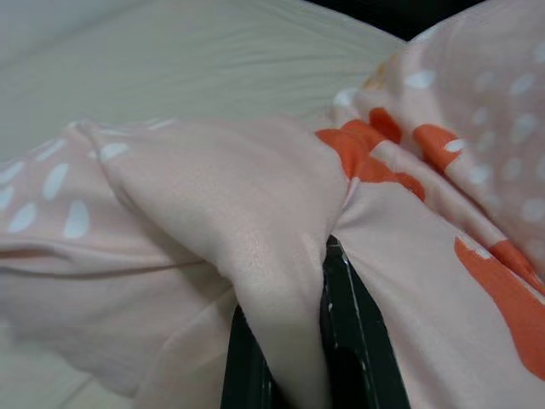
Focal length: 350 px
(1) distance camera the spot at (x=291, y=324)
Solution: 0.067 m.
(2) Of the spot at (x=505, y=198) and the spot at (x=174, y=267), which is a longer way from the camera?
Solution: The spot at (x=505, y=198).
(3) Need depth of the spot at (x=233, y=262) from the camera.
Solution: 0.069 m.
